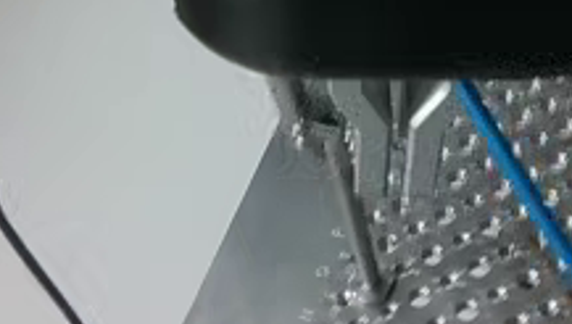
Prompt: What's the z-distance of the corner post @ (359, 227) from the camera? Answer in a sentence.
Response: I'd say 28.9 cm.

Prompt: Could you check if point (328, 109) is closer to the camera than 10 cm?
Response: nope

Prompt: What depth does the camera see point (386, 246) at? Tell me briefly.
Response: Roughly 34.2 cm from the viewpoint.

